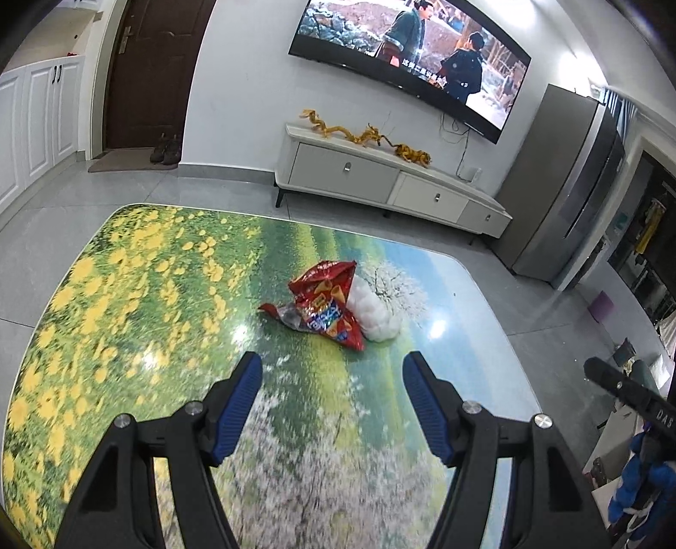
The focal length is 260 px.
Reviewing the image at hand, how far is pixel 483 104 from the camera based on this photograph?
132.6cm

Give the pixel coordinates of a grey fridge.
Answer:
(564,190)

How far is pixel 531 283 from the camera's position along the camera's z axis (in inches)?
75.50

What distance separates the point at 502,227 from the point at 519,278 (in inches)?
17.89

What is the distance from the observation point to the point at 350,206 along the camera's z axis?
5.353 feet

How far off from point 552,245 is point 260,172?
233.8cm

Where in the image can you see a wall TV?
(414,53)

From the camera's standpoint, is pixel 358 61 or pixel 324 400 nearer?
pixel 324 400

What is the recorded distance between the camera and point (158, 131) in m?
1.51

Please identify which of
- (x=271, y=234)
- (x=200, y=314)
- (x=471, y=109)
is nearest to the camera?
(x=200, y=314)

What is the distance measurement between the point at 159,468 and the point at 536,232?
2.29 meters

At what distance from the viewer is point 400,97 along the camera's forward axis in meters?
1.31

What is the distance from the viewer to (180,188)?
123.9 centimetres

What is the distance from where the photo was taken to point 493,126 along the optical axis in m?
1.45

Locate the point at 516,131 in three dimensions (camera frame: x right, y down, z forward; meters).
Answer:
(1.463, -1.196, 1.564)

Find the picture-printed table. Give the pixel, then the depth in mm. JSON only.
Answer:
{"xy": [122, 323], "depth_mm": 171}

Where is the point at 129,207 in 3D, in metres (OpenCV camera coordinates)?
(-0.299, -0.100, 0.284)

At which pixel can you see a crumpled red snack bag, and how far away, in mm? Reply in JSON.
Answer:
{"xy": [326, 304], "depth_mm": 233}

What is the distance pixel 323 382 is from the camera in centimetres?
20.3

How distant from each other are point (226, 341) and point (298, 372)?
6.5 cm

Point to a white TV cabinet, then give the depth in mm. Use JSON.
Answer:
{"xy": [380, 181], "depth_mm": 1392}

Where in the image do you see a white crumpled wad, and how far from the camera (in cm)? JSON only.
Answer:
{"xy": [373, 312], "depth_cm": 23.9}

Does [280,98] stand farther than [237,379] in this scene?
Yes
